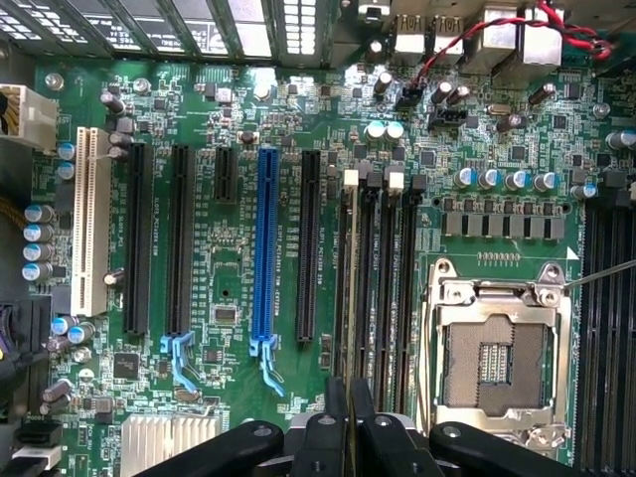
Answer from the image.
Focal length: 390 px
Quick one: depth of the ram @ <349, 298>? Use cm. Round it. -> About 19 cm.
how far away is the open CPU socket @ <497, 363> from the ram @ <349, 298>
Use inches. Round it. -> About 3 in.
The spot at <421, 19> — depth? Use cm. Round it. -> About 18 cm.
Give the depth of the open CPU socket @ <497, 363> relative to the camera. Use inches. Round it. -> About 8 in.
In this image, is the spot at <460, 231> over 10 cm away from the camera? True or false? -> True.
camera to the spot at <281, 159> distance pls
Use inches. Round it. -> About 8 in.
